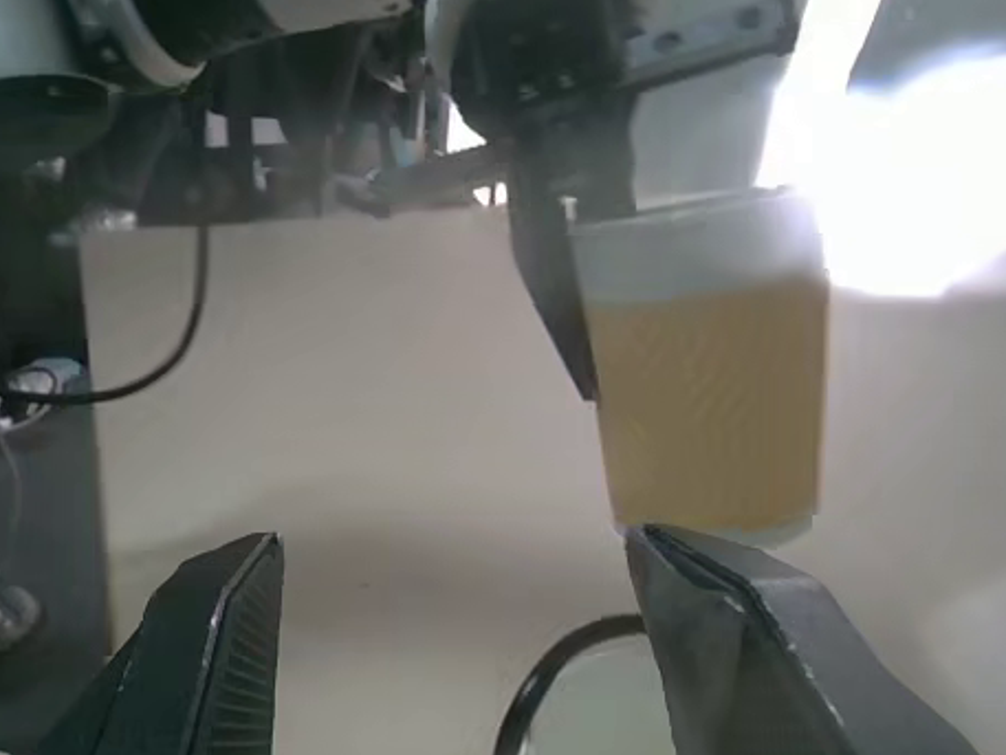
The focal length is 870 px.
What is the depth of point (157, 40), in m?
0.273
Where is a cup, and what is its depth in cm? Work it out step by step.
Pixel: (705, 293)
Edges: (600, 389), (825, 357)
Apparent size = √((825 - 600)² + (389 - 357)²) = 227 px
True size ≈ 5.5 cm
Distance from the camera = focal length × true size / apparent size = 870 × 5.5 / 227 = 21.1 cm
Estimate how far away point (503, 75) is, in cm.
22.4
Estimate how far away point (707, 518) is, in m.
0.228
